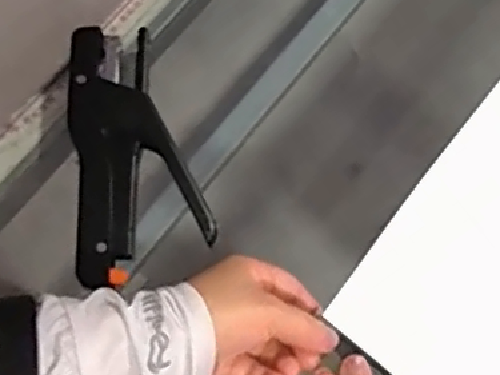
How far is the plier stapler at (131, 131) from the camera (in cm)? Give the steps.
Edges: (97, 26), (112, 289)
True size ≈ 17.8 cm
Size in the image = √((112 − 97)² + (289 − 26)²) = 263 px
Focal length ≈ 750 px
Depth = focal length × true size ÷ size in the image = 750 × 17.8 ÷ 263 = 50.8 cm
